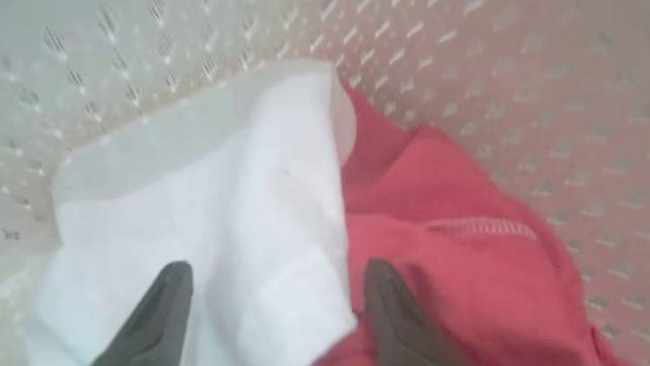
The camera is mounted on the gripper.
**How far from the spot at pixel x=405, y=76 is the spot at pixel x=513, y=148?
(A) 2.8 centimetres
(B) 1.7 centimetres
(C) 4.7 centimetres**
C

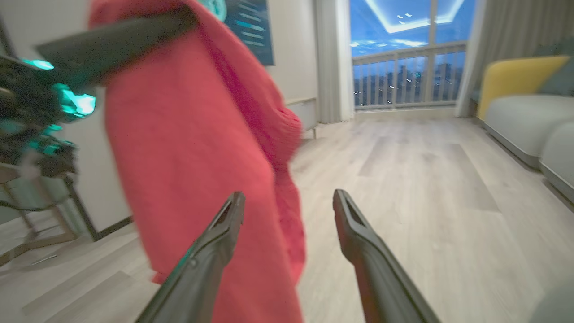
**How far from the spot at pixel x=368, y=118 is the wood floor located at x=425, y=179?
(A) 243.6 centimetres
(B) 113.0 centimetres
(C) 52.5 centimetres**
A

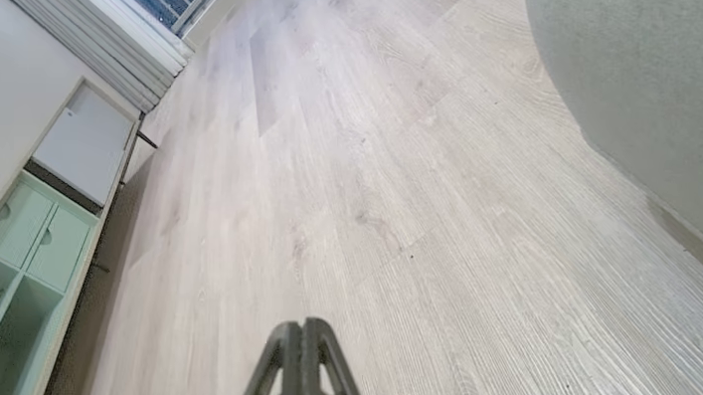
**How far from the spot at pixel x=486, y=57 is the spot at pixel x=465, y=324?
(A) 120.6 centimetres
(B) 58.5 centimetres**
B

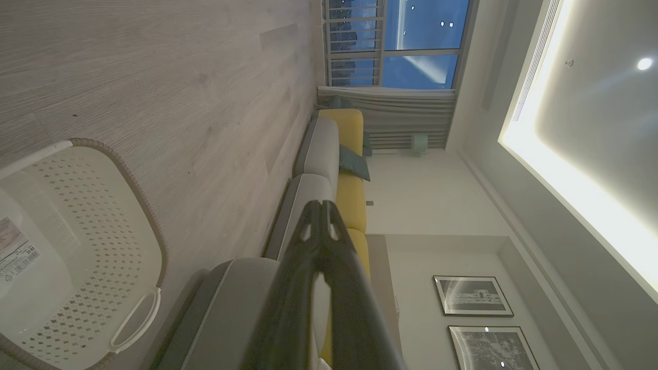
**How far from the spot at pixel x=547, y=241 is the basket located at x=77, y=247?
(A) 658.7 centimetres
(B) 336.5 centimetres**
B

